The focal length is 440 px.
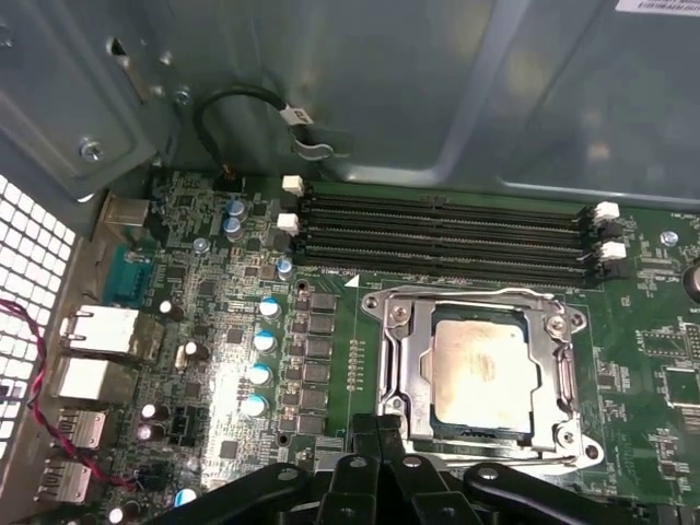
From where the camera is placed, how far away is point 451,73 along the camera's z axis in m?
0.16

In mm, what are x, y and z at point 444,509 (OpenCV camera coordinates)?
(20, 49, 87)

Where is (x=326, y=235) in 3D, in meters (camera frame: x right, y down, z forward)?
(-0.010, -0.015, 0.205)

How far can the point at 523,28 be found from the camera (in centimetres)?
13.5

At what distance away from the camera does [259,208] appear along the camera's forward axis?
21.3cm

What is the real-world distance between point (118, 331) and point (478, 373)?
0.14 meters

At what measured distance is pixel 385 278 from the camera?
202mm

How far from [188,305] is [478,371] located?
12.9 centimetres

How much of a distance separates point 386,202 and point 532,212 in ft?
0.24

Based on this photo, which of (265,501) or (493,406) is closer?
(265,501)

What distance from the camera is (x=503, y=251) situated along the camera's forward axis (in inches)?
8.11

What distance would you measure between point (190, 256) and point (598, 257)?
0.19 m

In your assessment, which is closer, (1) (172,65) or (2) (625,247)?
(1) (172,65)

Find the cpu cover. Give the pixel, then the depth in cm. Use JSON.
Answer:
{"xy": [481, 301], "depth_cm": 19.6}

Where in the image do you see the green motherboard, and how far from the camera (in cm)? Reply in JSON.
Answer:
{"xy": [209, 362], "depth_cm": 18.6}

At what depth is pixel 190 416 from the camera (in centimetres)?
17.5

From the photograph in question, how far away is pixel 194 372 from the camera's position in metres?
0.18

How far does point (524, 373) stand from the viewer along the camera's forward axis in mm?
181

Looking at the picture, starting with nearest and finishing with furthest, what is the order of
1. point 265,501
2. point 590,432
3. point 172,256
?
1. point 265,501
2. point 590,432
3. point 172,256
